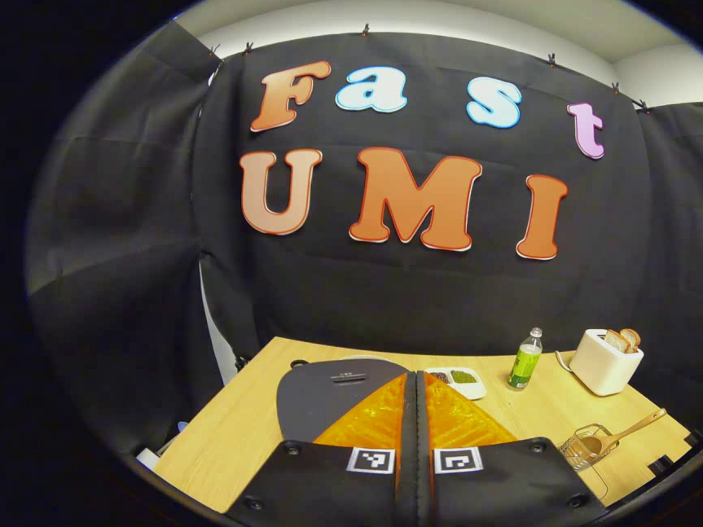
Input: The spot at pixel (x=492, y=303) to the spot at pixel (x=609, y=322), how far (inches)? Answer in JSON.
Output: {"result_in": 23.4}
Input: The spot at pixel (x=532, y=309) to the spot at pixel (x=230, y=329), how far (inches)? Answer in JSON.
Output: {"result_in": 48.9}
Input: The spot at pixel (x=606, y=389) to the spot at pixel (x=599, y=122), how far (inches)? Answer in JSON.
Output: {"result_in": 41.9}
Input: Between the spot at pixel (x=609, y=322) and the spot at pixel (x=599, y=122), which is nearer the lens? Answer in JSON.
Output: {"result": "spot at pixel (x=599, y=122)"}
